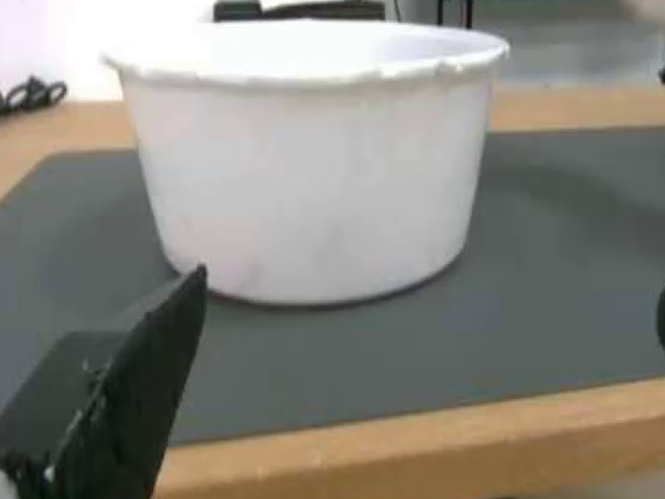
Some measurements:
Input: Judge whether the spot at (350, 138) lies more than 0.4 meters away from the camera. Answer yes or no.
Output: no
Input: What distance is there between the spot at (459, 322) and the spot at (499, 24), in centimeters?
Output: 298.1 centimeters
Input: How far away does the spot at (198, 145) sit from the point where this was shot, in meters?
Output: 0.288 meters
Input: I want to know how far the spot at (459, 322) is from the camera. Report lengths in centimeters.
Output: 30.4 centimeters
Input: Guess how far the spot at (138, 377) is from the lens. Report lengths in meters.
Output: 0.103 meters
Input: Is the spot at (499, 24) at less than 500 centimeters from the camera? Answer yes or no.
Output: yes
